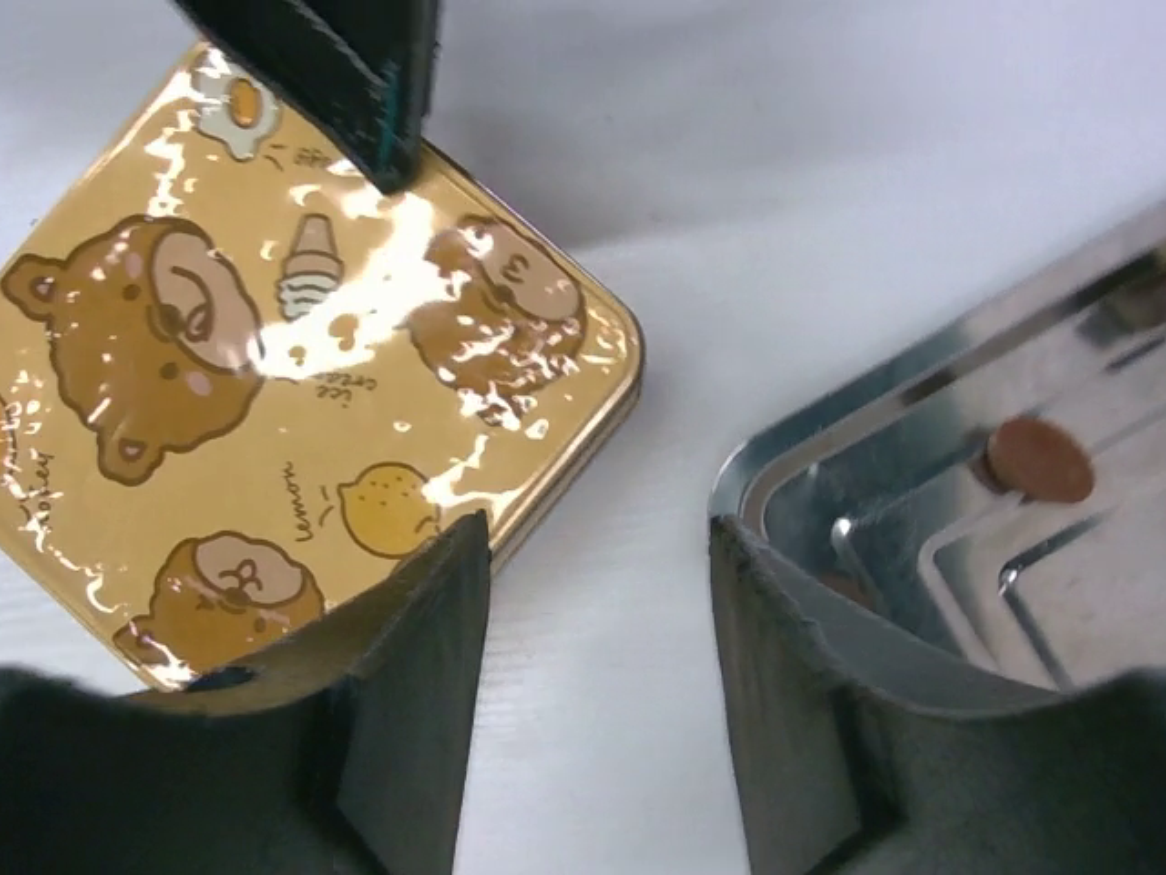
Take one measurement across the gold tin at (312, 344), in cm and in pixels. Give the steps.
Physical span ≈ 18.1 cm
Edges: (75, 615), (463, 173)
Apparent span = √((463 - 75)² + (615 - 173)²) = 588 px
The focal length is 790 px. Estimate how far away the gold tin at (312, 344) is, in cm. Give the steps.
Depth = focal length · physical span / apparent span = 790 · 18.1 / 588 = 24.3 cm
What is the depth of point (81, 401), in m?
0.245
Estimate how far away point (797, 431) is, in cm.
28.3
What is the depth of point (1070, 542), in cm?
28.4
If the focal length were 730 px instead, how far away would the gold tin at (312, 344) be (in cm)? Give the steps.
Depth = focal length · physical span / apparent span = 730 · 18.1 / 588 = 22.5 cm
